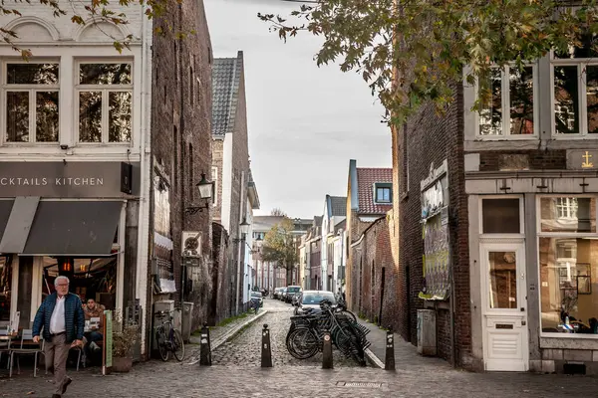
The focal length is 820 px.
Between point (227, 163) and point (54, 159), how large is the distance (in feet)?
71.3

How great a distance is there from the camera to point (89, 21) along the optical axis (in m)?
17.3

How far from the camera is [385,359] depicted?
17.1 meters

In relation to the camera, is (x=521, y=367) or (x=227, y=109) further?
(x=227, y=109)

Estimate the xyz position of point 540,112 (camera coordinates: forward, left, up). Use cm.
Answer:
(1598, -471, 168)

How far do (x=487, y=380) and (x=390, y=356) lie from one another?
88.6 inches

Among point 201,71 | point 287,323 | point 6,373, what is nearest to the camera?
point 6,373

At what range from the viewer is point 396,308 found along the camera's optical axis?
26.3 meters

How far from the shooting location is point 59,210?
17.0 meters

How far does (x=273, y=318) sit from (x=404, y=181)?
59.2 feet

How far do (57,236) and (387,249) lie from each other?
15.3 metres

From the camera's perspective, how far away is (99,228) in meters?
16.6

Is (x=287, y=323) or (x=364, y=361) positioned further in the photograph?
(x=287, y=323)

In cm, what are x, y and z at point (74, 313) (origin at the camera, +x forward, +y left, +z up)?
(1151, 316, -162)

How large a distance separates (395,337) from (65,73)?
41.5 feet

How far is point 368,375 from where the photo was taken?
49.8 feet

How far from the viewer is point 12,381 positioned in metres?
13.9

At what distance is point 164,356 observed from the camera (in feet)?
57.5

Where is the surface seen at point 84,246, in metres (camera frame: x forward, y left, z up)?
(16.31, 4.28, -0.94)

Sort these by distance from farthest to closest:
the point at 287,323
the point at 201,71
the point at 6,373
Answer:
the point at 287,323 > the point at 201,71 > the point at 6,373

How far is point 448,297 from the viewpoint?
16781 millimetres

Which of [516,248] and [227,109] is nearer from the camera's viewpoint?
[516,248]

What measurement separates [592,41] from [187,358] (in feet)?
35.3
